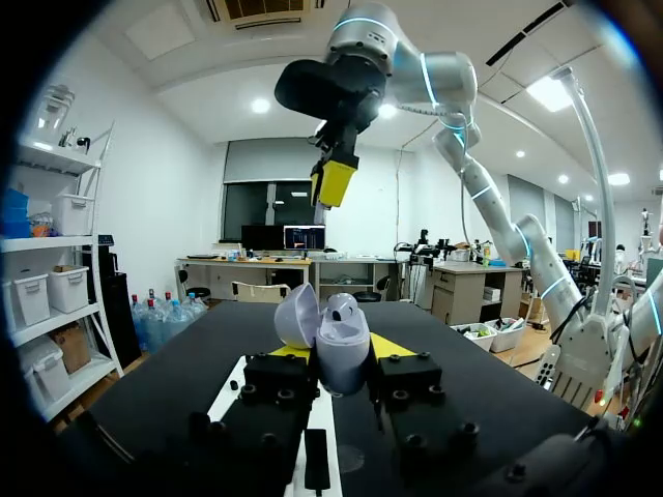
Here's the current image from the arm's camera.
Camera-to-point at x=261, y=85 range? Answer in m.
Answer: 1.55 metres
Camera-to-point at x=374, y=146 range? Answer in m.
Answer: 2.91 metres
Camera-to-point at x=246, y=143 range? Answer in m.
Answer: 2.78 metres
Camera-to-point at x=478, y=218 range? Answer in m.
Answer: 2.83 metres
